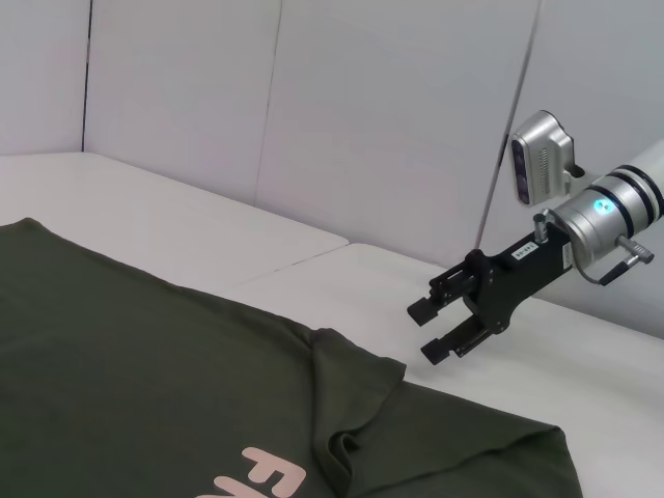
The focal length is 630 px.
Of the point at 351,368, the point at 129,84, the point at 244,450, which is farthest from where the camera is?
the point at 129,84

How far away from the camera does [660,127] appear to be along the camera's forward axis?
75.2 cm

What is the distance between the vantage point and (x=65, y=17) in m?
1.052

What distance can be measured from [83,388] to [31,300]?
0.159 metres

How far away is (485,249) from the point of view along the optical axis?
2.877 ft

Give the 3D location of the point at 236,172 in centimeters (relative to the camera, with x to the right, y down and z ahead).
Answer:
(-14.6, -13.3, 104.1)

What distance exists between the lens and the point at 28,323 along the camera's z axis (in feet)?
1.762

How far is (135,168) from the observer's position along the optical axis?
3.670 ft

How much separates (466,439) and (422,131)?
51.1 centimetres

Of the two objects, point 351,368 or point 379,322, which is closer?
point 351,368

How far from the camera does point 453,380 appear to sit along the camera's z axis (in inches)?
22.84

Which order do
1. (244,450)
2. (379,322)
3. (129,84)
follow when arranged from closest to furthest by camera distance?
(244,450), (379,322), (129,84)

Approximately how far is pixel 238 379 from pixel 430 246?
1.556 ft

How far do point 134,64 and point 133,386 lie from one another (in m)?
0.764

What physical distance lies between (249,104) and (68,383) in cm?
63.4

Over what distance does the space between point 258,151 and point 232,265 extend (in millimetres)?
304

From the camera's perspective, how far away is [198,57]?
3.360ft

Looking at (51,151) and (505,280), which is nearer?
(505,280)

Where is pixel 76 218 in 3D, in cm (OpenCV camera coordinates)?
(-31.9, -4.5, 81.8)

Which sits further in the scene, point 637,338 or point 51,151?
point 51,151

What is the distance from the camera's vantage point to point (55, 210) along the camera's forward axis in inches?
32.86

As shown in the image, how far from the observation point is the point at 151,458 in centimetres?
40.1

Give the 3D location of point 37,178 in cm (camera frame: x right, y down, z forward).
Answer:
(-42.9, -11.1, 95.5)
